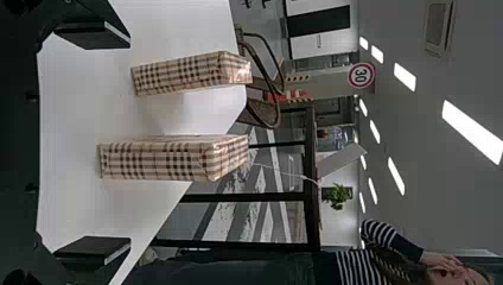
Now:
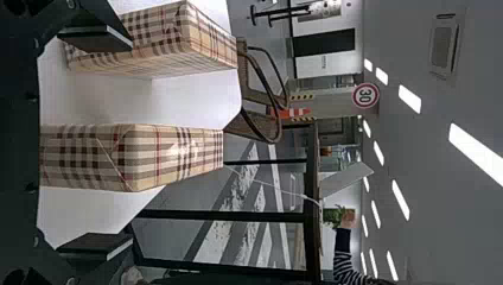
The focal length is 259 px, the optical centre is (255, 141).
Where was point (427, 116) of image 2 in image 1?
[422, 94]
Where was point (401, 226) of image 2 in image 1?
[397, 200]
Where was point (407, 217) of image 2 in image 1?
[402, 193]
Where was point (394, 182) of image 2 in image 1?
[390, 159]
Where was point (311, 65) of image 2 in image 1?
[306, 45]
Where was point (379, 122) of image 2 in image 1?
[374, 102]
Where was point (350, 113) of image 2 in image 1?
[346, 93]
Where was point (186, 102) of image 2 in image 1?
[206, 105]
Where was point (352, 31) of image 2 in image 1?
[347, 8]
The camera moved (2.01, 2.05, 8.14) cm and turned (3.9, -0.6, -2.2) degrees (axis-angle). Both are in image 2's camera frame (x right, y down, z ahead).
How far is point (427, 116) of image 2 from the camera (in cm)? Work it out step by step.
Match in image 1: (422, 94)
Lens distortion: small
Corrected for the turn = (422, 94) rotated by (-3.9, 0.6, 2.2) degrees = (426, 118)
Parallax in y = 118 - 116 = 2 px, too small to triangulate
Depth: about 424.1 cm
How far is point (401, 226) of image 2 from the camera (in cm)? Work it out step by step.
Match in image 1: (397, 200)
Lens distortion: small
Corrected for the turn = (397, 200) rotated by (-3.9, 0.6, 2.2) degrees = (401, 225)
Parallax in y = 225 - 226 = -1 px, too small to triangulate
Depth: about 602.4 cm
